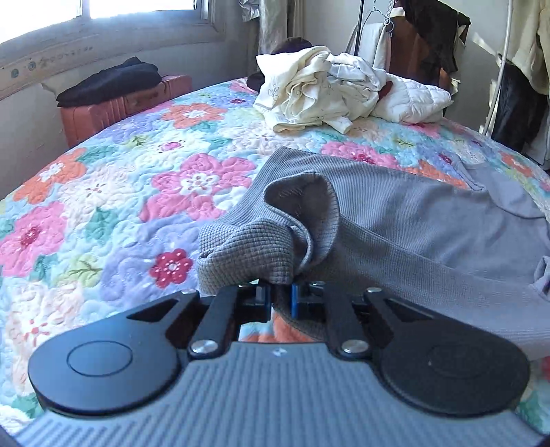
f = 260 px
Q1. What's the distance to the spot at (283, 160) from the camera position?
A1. 39.0 cm

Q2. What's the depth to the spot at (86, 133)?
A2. 51.9 cm

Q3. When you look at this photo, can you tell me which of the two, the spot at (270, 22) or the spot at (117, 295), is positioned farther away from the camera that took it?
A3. the spot at (270, 22)

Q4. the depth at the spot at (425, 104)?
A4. 62.4 cm

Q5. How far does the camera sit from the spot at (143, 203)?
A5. 31.2 cm

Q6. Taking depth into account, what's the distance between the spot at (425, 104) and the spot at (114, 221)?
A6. 80.4 cm

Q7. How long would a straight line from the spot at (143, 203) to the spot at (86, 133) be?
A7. 43.5 cm

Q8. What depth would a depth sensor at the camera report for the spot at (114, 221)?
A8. 28.5 cm

